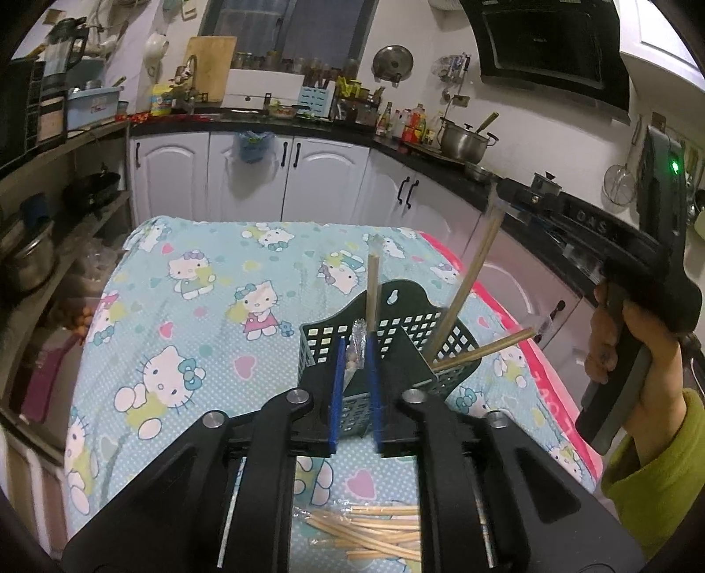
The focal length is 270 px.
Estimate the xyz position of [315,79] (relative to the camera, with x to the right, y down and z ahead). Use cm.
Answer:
(-24.4, -133.1, 143.0)

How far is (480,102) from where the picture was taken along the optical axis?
1.226 m

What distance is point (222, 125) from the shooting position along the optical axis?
0.998m

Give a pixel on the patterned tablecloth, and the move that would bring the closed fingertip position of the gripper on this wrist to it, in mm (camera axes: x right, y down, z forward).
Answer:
(184, 308), offset (-251, 8, 221)

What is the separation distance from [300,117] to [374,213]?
80.7 cm

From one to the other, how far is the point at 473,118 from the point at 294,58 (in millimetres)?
1227

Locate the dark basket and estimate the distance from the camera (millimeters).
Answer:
[449,352], 292 millimeters

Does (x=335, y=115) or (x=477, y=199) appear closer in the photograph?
(x=477, y=199)

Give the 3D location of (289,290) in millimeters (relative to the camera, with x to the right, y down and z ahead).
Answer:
(-105, 16, 445)

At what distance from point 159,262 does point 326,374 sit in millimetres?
477

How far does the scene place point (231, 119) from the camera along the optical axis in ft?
3.531

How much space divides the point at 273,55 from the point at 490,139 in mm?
1448

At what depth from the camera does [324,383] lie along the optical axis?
8.7 centimetres

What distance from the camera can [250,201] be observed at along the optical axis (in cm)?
129.2

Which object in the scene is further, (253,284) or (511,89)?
(511,89)

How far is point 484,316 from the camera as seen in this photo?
1.672 feet

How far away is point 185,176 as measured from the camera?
3.508ft

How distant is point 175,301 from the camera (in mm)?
356

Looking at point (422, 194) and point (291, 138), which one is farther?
point (291, 138)
